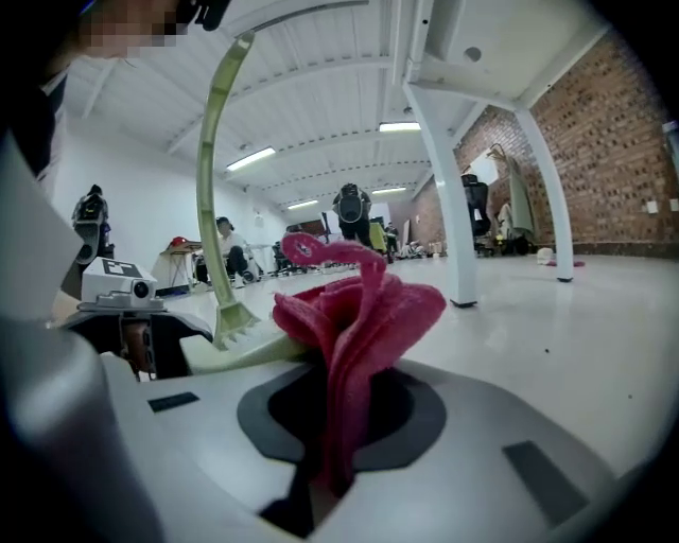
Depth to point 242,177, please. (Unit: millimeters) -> 3745mm
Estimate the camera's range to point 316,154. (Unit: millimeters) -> 3452mm
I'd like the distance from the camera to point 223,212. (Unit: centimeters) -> 342.3cm
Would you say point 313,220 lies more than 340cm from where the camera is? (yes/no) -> Yes
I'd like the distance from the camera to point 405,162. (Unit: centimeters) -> 409.0cm
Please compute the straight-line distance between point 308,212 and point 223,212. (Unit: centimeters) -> 351.1cm
